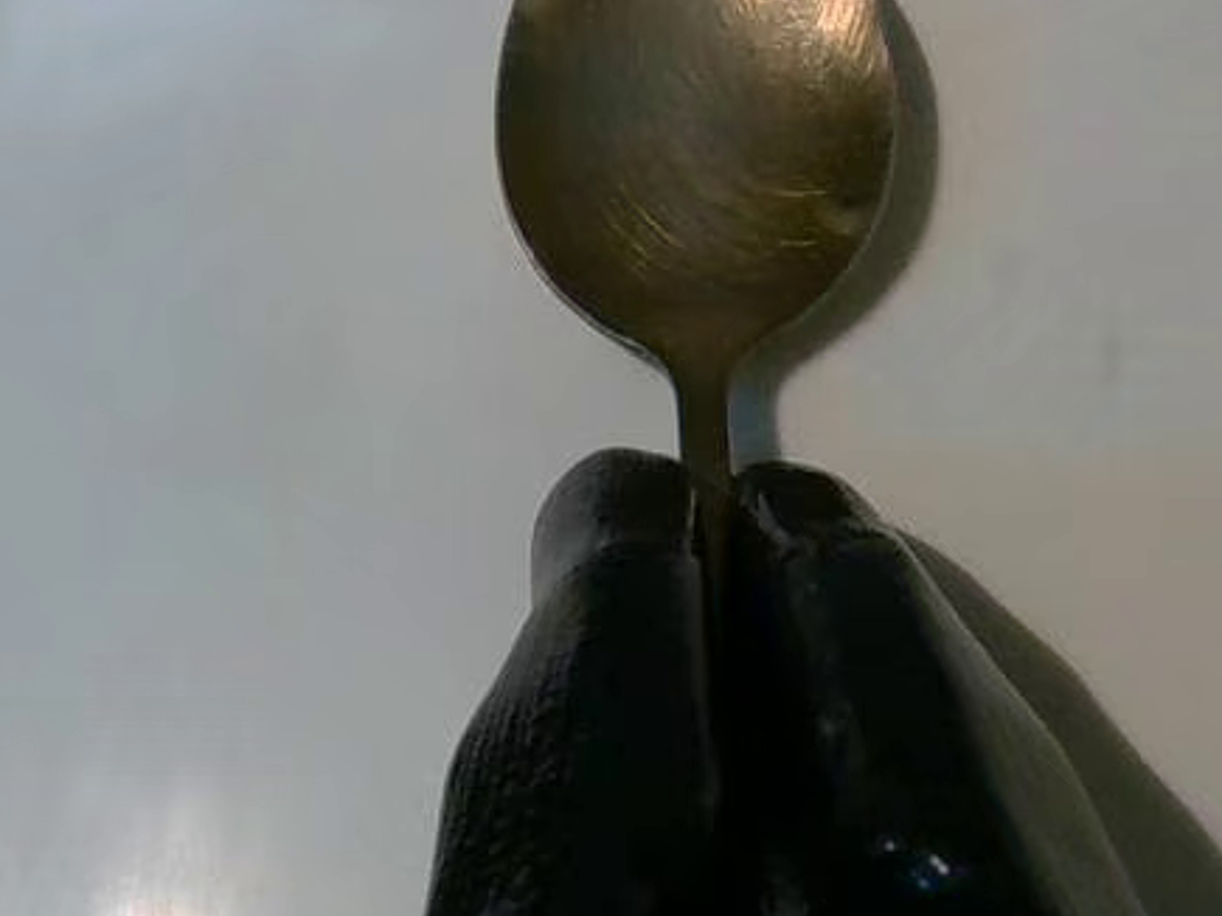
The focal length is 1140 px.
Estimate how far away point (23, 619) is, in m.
0.117
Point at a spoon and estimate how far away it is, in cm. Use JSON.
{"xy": [700, 66], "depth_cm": 11.8}
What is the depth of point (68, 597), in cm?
11.8
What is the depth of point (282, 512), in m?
0.116
